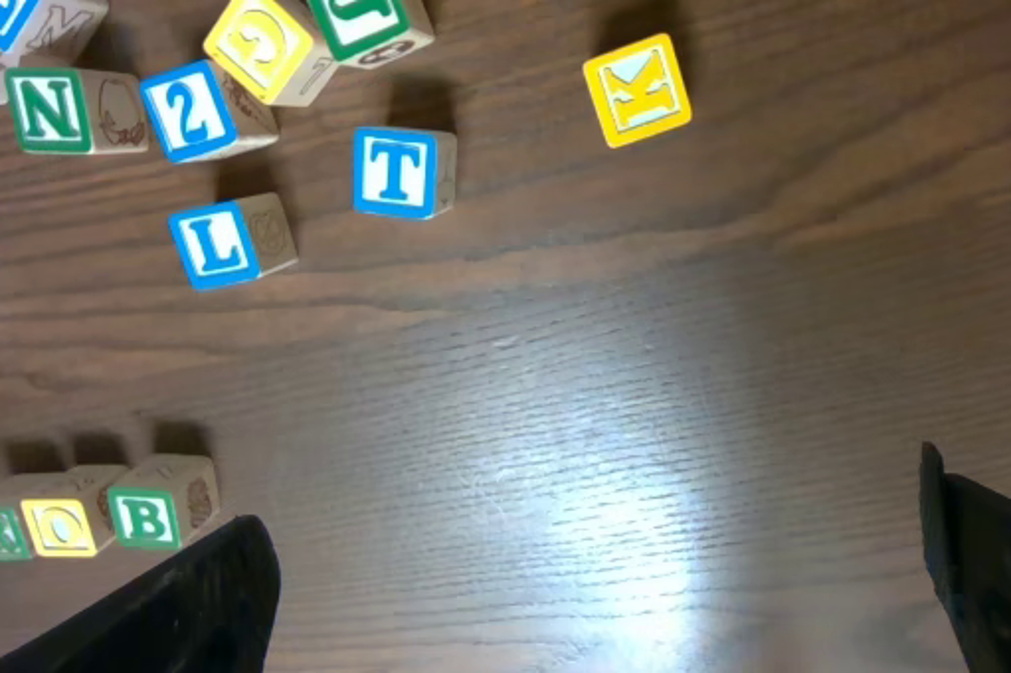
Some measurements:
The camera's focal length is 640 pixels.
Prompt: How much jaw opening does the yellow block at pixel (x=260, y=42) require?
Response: 3.1 centimeters

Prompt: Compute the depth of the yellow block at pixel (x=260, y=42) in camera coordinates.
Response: 22.2 centimeters

